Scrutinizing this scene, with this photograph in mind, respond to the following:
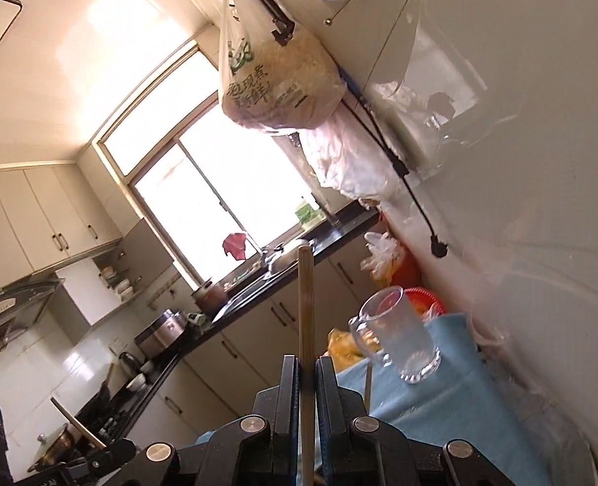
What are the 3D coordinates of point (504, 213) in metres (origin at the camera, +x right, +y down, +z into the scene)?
(0.241, -0.043, 0.298)

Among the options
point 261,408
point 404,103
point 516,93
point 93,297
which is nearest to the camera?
point 261,408

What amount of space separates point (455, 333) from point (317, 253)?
1.035 m

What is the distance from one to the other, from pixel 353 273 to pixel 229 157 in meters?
1.233

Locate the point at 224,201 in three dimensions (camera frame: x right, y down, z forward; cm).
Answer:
(-53.4, -31.0, 213.6)

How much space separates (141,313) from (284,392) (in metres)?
2.586

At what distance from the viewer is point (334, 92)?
474 mm

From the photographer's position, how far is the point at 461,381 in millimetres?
373

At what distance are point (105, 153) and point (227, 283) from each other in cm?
156.6

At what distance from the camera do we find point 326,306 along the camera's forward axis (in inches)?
60.96

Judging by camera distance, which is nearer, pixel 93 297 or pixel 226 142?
pixel 93 297

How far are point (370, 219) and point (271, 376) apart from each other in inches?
41.71

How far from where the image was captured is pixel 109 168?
2088mm

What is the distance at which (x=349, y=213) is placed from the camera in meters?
1.848

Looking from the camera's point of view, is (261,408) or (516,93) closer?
(261,408)

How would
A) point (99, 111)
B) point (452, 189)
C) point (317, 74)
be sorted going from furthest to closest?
point (99, 111) → point (317, 74) → point (452, 189)

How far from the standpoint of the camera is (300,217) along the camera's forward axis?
2.036m

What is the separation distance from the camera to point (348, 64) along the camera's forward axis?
0.442m

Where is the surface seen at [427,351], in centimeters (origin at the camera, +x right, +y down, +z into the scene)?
(21.2, 17.2, 44.0)

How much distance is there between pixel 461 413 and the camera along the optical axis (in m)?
0.321

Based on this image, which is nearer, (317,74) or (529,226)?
(529,226)

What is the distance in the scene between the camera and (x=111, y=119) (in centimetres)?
202.9
